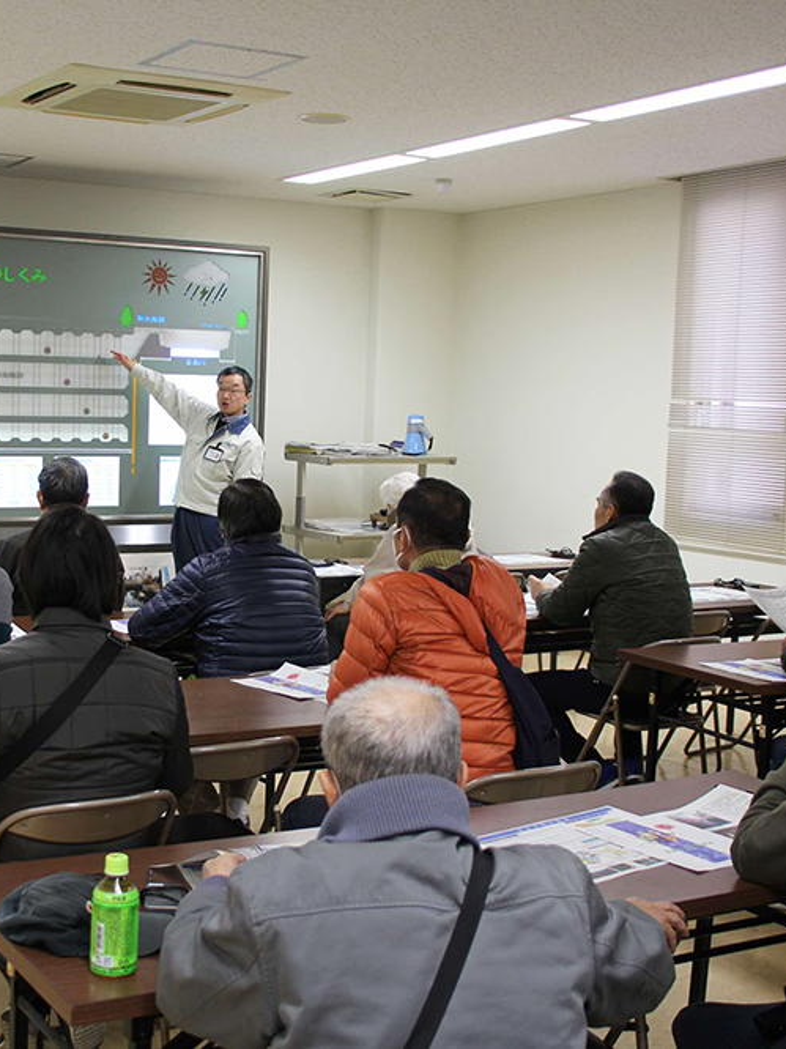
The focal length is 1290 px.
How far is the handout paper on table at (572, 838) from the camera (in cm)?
230.7
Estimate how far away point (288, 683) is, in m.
3.639
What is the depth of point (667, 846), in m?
2.357
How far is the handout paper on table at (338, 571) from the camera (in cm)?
579.3
